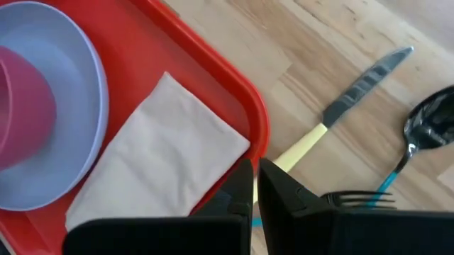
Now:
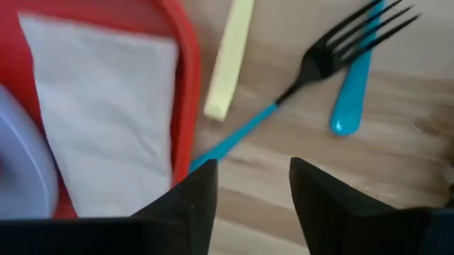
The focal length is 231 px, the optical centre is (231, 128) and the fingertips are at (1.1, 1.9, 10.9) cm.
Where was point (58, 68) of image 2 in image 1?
[162, 110]
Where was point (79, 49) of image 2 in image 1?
[186, 110]
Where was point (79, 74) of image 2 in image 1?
[172, 121]
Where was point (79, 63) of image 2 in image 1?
[177, 115]
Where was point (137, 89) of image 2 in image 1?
[206, 153]
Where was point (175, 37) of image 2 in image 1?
[250, 138]
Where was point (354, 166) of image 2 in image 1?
out of view
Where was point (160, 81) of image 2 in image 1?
[225, 158]
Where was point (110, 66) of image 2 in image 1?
[198, 129]
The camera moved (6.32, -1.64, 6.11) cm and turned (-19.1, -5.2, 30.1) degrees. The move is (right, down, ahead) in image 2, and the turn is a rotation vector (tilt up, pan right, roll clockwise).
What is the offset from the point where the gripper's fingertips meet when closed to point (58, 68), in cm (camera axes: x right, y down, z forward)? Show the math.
In image 1: (162, 110)
Lens distortion: small
Without the rotation = (162, 110) rotated by (19.1, 5.2, -30.1) degrees = (160, 67)
Parallax in x = 160 - 58 = 102 px
Pixels from centre = 160 - 231 = -71 px
Depth = (focal length * move right - pixels from centre * move ahead) / parallax = (231 * 6.32 - (-71) * 6.11) / 102 = (1459.92 - (-433.81)) / 102 = 1893.73 / 102 = 18.6 cm
Right of the camera ≈ -14.2 cm
Down from the camera ≈ -4.9 cm
Offset = (right, down, depth) - fingertips = (-14.2, -4.9, 18.6) - (1.1, 1.9, 10.9) = (-15.3, -6.8, 7.7) cm
Would closing now pinch that exact spot? no
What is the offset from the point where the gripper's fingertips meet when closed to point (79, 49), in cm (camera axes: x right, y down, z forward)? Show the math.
In image 1: (186, 110)
Lens distortion: small
Without the rotation = (186, 110) rotated by (19.1, 5.2, -30.1) degrees = (181, 54)
Parallax in x = 181 - 79 = 102 px
Pixels from centre = 181 - 231 = -50 px
Depth = (focal length * move right - pixels from centre * move ahead) / parallax = (231 * 6.32 - (-50) * 6.11) / 102 = (1459.92 - (-305.5)) / 102 = 1765.42 / 102 = 17.3 cm
Right of the camera ≈ -11.5 cm
Down from the camera ≈ -6.1 cm
Offset = (right, down, depth) - fingertips = (-11.5, -6.1, 17.3) - (1.1, 1.9, 10.9) = (-12.6, -8.0, 6.4) cm
Would closing now pinch that exact spot? no
